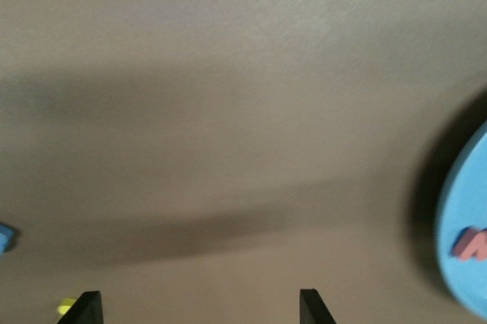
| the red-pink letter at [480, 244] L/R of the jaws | Right |
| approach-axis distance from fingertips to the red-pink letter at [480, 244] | 7 cm |
